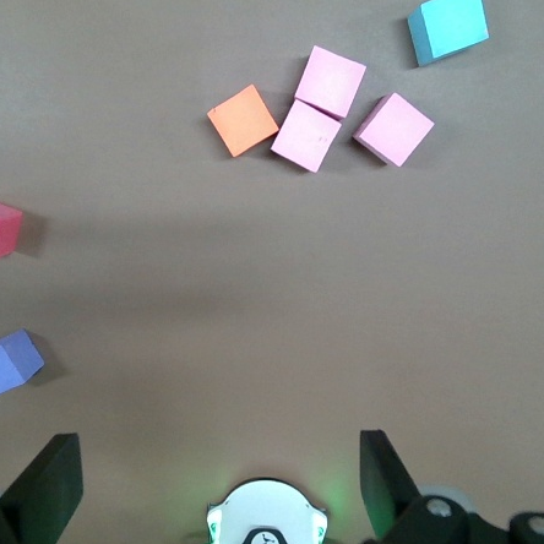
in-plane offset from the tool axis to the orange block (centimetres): 0 right, 18 up
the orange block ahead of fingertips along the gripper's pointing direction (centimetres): 40
